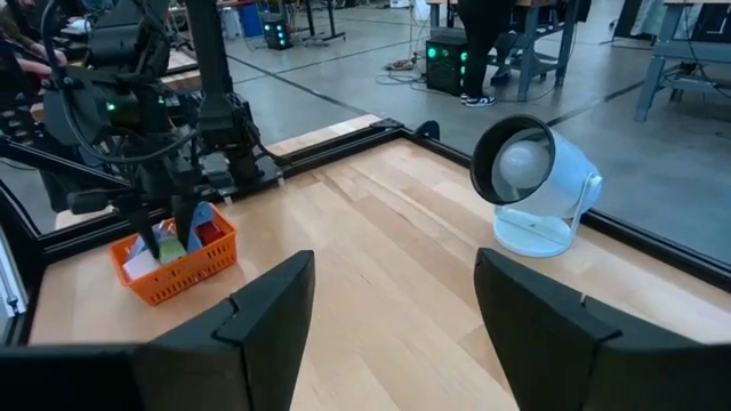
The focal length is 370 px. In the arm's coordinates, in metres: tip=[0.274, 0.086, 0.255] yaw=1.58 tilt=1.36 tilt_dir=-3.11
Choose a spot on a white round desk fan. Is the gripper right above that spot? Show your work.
White round desk fan: at (531, 187)
Where the gripper would land: below the picture
Error right in the picture ~ 0.169 m
Error up in the picture ~ 0.299 m
Picture right, in the arm's axes = (cos(yaw), sin(yaw)) = (cos(1.58), sin(1.58)) = (-0.009, 1.000)
Picture up, in the arm's axes = (-sin(yaw), cos(yaw)) = (-1.000, -0.009)
Move = error right * picture right + error up * picture up = 0.169 * (-0.009, 1.000) + 0.299 * (-1.000, -0.009) = (-0.301, 0.166) m
Target = tip + move = (0.274, 0.086) + (-0.301, 0.166) = (-0.027, 0.252) m
Length of the move = sqrt((-0.301)**2 + 0.166**2) = 0.344 m
Lined up (within 0.02 m)? 0.344 >= 0.02, so no
